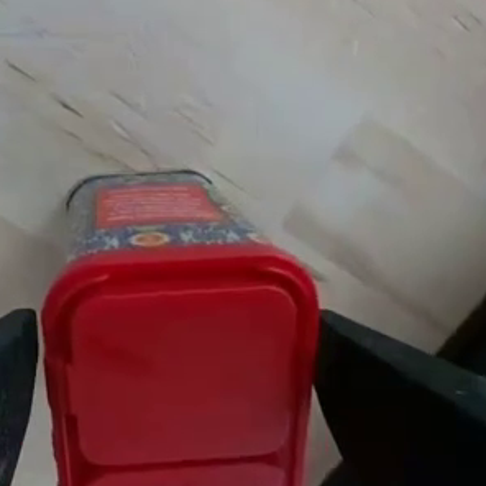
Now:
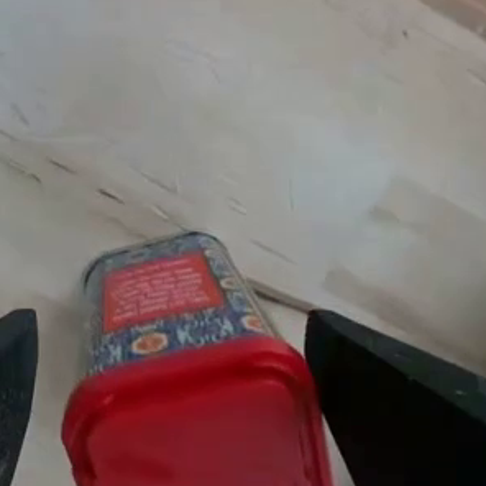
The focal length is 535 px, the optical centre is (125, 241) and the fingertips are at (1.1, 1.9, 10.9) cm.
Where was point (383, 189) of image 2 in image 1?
[352, 132]
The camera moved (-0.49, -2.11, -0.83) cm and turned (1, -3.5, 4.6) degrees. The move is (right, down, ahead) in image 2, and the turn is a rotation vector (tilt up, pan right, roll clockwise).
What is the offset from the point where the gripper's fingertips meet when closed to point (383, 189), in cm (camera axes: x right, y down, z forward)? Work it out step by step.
Match in image 1: (352, 132)
Lens distortion: small
Without the rotation = (352, 132) rotated by (-1, 3.5, -4.6) degrees = (381, 119)
Parallax in y = 119 − 189 = -70 px
Pixels from centre = 119 − 241 = -122 px
Depth = (focal length × move down − pixels from centre × move ahead) ÷ parallax = (535 × (-2.11) − (-122) × (-0.83)) ÷ (-70) = (-1128.85 − 101.26) ÷ (-70) = -1230.11 ÷ (-70) = 17.6 cm
Right of the camera = (x − centre x) × depth ÷ focal length = (383 − 125) × 17.6 ÷ 535 = 8.5 cm
Down from the camera = (y − centre y) × depth ÷ focal length = (189 − 241) × 17.6 ÷ 535 = -1.7 cm
Offset = (right, down, depth) − fingertips = (8.5, -1.7, 17.6) − (1.1, 1.9, 10.9) = (7.4, -3.6, 6.7) cm
Between the fingers? no
